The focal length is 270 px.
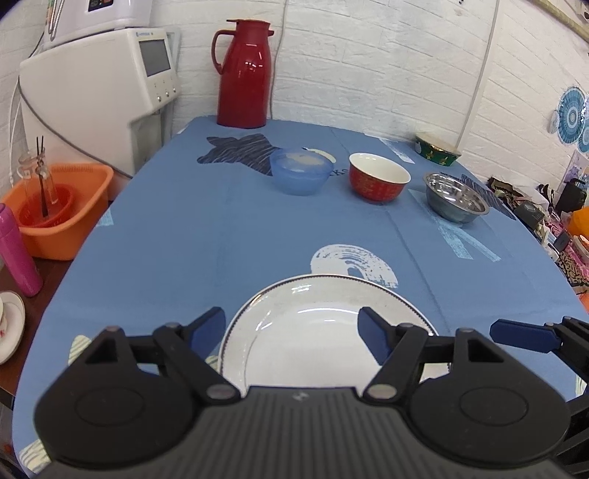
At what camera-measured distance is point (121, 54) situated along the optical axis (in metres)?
0.38

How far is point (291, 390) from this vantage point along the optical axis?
6.1 centimetres

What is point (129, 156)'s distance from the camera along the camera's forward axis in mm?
544

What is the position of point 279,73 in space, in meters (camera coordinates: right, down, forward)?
(-0.070, -0.484, 0.665)

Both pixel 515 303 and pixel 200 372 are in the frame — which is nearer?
pixel 200 372

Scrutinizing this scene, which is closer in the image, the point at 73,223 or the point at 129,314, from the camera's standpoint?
the point at 129,314

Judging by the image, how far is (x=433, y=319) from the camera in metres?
0.27

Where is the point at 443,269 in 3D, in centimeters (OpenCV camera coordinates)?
(19.0, 3.2, 34.0)

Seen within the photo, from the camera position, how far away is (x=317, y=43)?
2.013ft

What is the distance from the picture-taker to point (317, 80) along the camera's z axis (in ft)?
2.26

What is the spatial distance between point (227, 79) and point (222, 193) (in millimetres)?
390

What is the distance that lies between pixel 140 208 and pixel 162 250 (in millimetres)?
100

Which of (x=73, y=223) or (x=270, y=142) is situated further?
(x=270, y=142)

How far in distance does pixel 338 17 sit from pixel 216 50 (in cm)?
34.7

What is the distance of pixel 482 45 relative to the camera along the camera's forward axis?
588mm

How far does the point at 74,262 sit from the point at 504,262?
24.84 inches

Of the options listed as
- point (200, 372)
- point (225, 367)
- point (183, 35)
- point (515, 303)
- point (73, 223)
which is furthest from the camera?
point (183, 35)

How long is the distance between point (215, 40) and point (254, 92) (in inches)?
6.91

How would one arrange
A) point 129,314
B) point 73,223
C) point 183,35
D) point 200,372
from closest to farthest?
point 200,372 < point 129,314 < point 73,223 < point 183,35

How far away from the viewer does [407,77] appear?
68.7 centimetres

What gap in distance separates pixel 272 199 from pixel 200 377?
1.135 feet

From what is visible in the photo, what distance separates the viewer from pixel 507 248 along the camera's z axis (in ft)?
1.39

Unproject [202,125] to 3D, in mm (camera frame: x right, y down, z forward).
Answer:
(-262, -309, 626)
